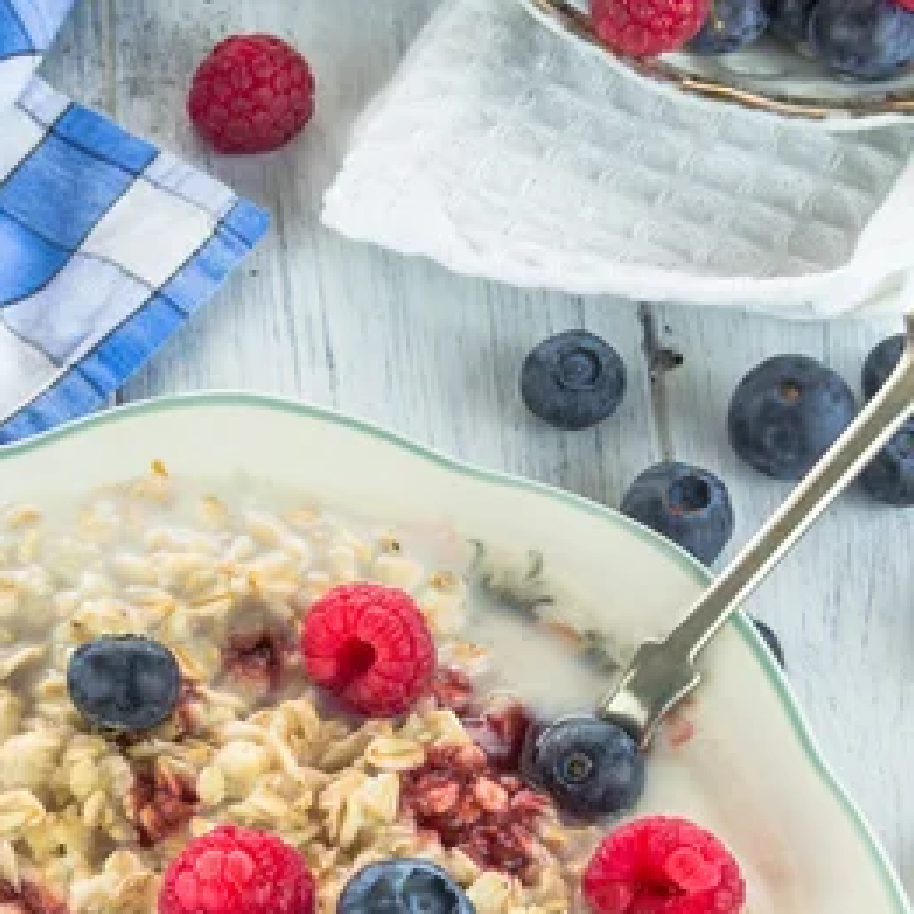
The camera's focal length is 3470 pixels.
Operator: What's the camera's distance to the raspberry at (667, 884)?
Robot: 16.4 inches
